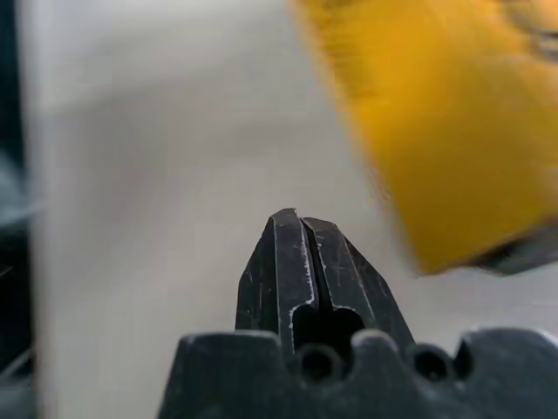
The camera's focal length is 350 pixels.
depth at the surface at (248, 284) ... 6.8 cm
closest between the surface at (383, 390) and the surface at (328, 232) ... The surface at (383, 390)
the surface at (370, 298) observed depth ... 6.4 cm
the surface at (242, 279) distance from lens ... 7.0 cm
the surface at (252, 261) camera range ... 7.3 cm
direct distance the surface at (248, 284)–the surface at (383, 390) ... 3.1 cm
